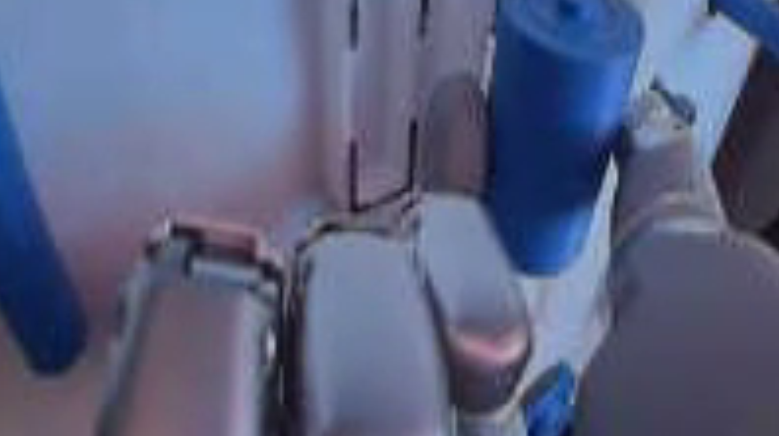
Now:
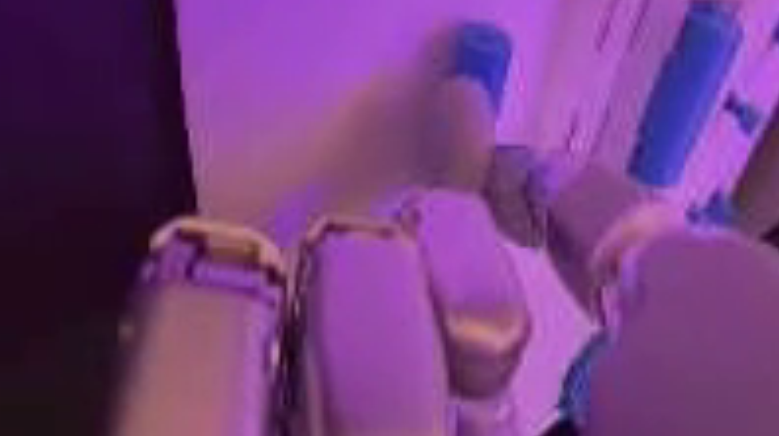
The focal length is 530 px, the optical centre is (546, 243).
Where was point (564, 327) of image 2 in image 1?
hidden
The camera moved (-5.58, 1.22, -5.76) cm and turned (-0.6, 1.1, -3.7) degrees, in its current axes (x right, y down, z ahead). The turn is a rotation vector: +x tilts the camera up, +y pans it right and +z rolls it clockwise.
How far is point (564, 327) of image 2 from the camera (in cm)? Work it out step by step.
In image 1: hidden, so can't triangulate
Estimated depth ≈ 30.3 cm
